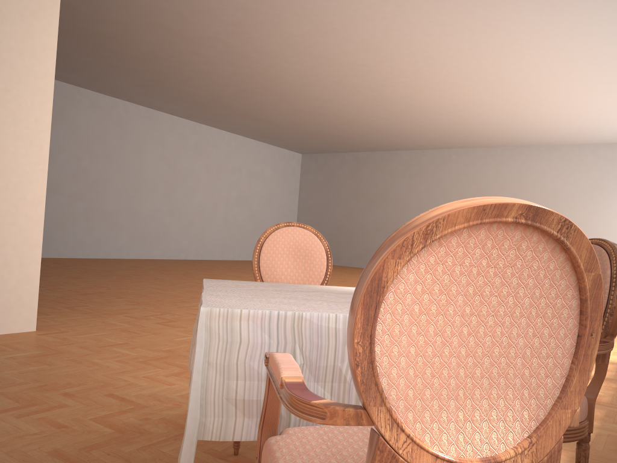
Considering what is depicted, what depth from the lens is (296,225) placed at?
2595 mm

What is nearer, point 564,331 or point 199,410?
point 564,331

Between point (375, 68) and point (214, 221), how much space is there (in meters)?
8.33

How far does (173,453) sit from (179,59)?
9117mm

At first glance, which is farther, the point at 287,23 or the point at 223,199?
the point at 223,199

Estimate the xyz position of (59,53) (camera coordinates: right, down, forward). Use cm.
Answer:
(-470, -348, 1007)

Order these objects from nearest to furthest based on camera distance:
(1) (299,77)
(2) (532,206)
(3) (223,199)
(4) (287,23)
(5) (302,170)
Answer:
(2) (532,206)
(4) (287,23)
(1) (299,77)
(3) (223,199)
(5) (302,170)

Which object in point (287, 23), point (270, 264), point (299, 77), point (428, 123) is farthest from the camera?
point (428, 123)

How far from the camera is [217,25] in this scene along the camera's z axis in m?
8.15

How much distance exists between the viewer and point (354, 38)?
8282 millimetres

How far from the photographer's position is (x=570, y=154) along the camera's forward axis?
48.6ft

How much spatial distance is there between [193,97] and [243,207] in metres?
5.37

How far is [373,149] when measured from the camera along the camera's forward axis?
17.9 meters

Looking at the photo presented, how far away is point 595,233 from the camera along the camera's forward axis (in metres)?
14.4

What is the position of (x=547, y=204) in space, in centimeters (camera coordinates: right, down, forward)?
(675, -94, 1509)

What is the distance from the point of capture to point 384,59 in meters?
9.10

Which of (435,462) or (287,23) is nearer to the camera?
(435,462)

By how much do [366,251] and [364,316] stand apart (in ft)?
57.9

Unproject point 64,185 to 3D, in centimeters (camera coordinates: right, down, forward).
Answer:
(-563, -120, 1231)

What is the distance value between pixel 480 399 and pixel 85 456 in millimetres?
1687

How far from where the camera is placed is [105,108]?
515 inches

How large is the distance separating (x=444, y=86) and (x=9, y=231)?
858 centimetres

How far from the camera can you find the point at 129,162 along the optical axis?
1373 centimetres
